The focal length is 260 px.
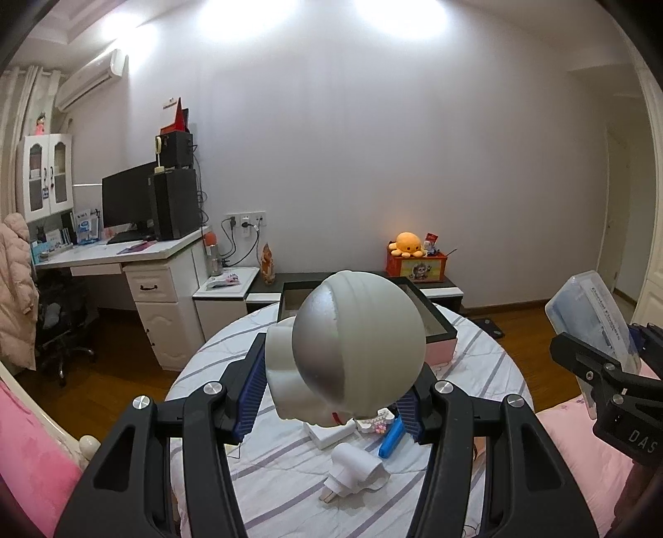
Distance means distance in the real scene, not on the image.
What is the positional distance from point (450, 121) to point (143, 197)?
6.438 ft

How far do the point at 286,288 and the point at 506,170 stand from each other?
176.8 centimetres

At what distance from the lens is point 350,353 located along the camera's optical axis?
0.213ft

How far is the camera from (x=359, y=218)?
148.9 cm

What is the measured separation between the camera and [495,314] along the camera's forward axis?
1739mm

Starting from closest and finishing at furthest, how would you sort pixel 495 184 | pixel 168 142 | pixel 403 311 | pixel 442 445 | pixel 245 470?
pixel 442 445, pixel 403 311, pixel 245 470, pixel 168 142, pixel 495 184

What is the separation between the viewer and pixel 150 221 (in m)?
1.323

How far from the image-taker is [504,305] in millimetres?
1748

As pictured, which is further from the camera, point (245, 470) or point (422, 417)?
point (245, 470)

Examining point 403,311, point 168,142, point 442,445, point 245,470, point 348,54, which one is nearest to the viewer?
point 442,445

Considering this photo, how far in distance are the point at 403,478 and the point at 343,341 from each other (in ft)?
0.817

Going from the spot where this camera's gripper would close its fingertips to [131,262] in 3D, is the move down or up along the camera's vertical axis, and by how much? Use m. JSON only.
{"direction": "up", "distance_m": 0.081}

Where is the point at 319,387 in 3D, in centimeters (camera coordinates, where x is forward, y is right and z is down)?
(6.9, -0.2, 3.4)

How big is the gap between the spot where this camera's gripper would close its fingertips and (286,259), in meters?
1.452

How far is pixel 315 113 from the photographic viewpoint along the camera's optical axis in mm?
1258

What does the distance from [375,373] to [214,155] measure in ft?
5.240

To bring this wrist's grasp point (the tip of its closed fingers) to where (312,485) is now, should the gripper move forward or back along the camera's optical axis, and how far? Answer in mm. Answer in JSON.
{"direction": "forward", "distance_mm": 62}

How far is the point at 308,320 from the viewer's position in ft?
0.244

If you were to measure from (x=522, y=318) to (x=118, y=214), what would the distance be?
3.132 metres

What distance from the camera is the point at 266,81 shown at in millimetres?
1165

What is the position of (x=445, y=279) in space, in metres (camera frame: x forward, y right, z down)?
(1.441, 0.734, 0.040)

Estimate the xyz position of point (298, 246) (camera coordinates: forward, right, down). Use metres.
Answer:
(1.536, -0.160, -0.155)

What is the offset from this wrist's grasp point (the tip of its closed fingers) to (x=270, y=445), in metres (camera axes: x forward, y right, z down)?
(0.111, -0.063, 0.165)

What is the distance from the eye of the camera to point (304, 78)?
117.1cm

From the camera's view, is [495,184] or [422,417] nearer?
[422,417]

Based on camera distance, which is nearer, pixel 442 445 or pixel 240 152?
pixel 442 445

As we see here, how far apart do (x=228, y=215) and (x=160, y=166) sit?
531mm
